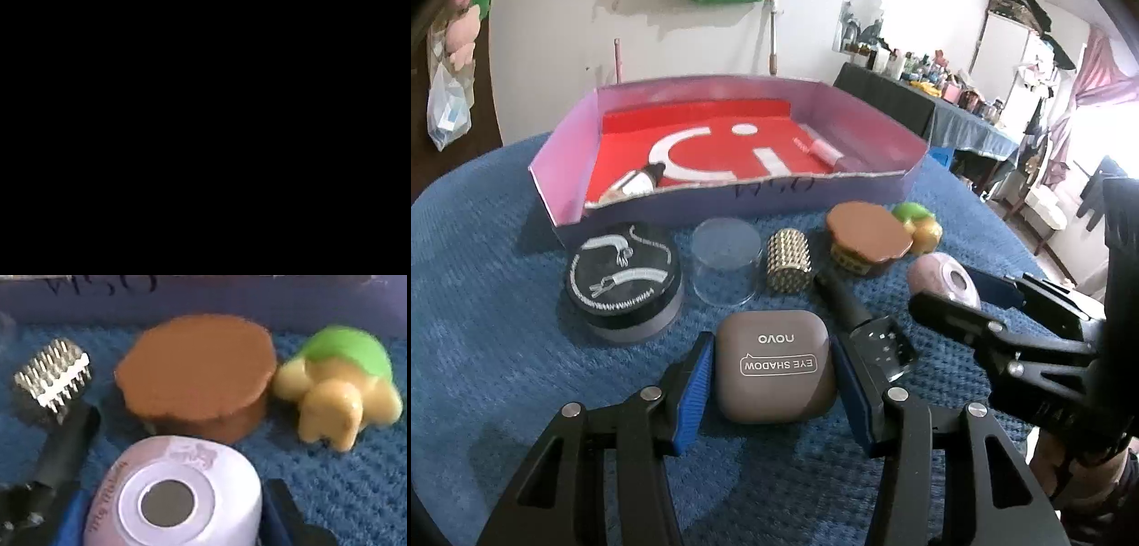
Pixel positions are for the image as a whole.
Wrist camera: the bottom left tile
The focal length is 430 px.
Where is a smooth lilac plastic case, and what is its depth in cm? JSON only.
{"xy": [170, 533], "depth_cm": 9.9}
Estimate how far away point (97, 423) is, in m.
0.167
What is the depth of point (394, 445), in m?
0.144
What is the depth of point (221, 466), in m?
0.110
